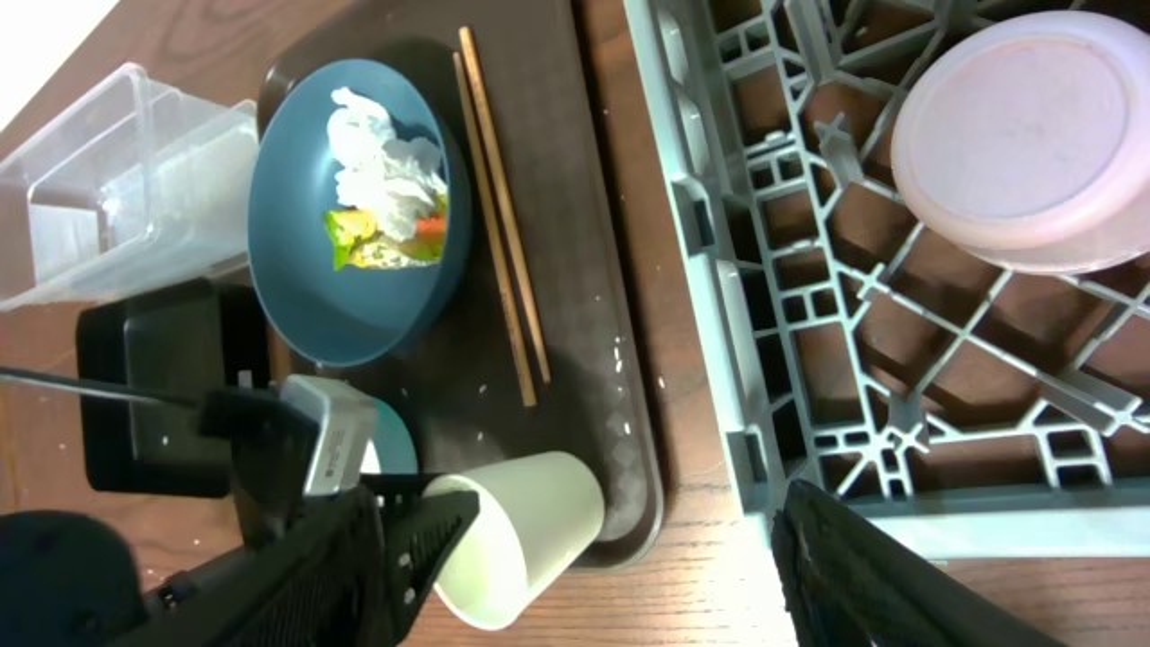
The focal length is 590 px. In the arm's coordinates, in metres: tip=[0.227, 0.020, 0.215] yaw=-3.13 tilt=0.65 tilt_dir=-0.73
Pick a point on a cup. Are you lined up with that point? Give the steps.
Cup: at (536, 523)
Spot straight below the gripper: (762, 410)
Error right in the image ~ -0.105 m
Error up in the image ~ -0.063 m
Image right, in the arm's axes = (cos(yaw), sin(yaw)) = (cos(-3.13), sin(-3.13)) = (-1.000, -0.012)
Image up, in the arm's axes = (-sin(yaw), cos(yaw)) = (0.012, -1.000)
Move = error right * image right + error up * image up = -0.105 * (-1.000, -0.012) + (-0.063) * (0.012, -1.000) = (0.104, 0.064) m
Goal = tip + move = (0.227, 0.020) + (0.104, 0.064) = (0.331, 0.084) m
Distance to move = sqrt(0.104**2 + 0.064**2) = 0.122 m
Lined up (within 0.02 m)? 0.122 >= 0.02, so no
